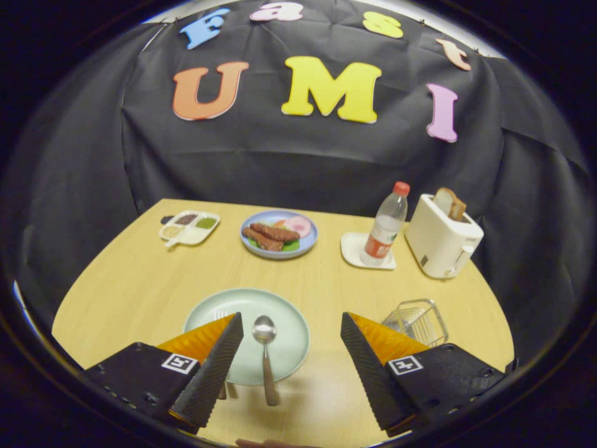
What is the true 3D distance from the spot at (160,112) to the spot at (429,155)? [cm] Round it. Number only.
112
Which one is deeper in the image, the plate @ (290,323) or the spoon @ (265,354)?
plate
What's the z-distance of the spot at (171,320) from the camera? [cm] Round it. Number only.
26
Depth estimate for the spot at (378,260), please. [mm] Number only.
435
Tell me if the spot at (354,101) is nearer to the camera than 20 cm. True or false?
false
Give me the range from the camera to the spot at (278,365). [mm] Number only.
220
